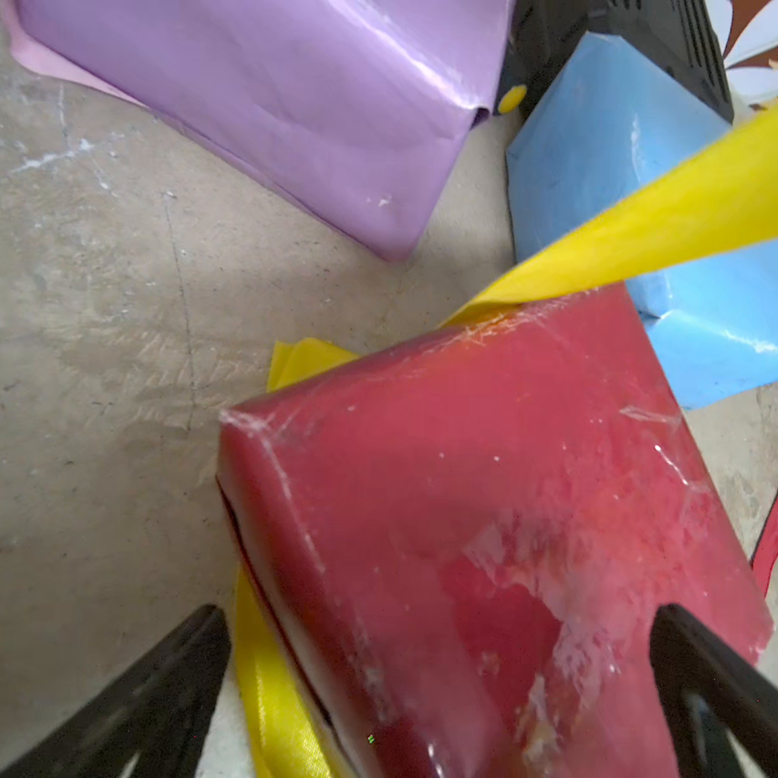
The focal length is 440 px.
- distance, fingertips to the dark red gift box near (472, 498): 2.8 cm
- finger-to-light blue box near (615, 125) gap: 18.8 cm
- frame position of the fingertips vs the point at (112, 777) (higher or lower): higher
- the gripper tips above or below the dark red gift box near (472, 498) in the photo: below
